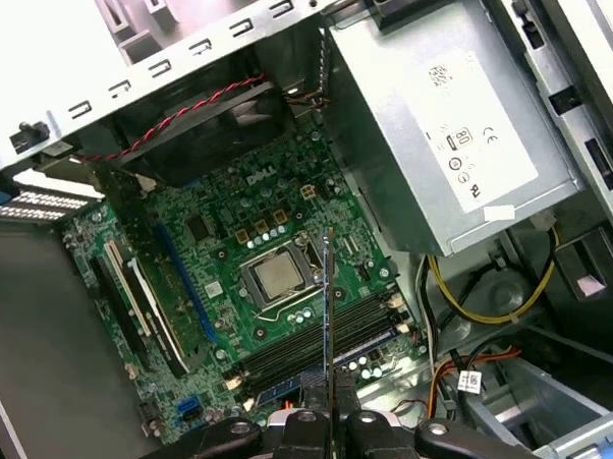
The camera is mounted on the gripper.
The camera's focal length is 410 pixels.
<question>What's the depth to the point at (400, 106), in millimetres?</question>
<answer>approx. 209 millimetres</answer>
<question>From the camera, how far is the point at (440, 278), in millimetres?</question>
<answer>approx. 323 millimetres</answer>
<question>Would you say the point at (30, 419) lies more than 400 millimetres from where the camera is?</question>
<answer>no</answer>
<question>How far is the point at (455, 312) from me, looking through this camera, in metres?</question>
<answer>approx. 0.350 metres</answer>
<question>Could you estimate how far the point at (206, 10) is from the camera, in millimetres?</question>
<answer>approx. 366 millimetres</answer>
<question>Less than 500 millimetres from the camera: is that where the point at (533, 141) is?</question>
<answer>yes</answer>
